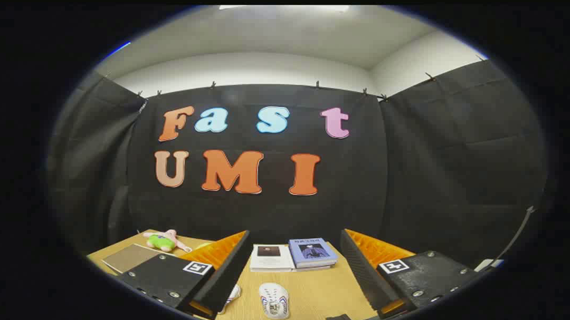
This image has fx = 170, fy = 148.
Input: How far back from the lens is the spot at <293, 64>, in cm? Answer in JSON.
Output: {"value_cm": 169.0}
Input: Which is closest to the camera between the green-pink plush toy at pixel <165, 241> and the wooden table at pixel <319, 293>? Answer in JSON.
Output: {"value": "wooden table"}
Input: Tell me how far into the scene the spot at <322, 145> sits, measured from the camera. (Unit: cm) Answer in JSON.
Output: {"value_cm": 104.0}
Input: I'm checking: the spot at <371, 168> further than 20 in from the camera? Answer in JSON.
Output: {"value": true}
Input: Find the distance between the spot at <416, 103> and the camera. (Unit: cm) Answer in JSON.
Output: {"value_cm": 84.5}
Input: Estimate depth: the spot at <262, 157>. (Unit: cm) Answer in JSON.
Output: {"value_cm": 99.9}
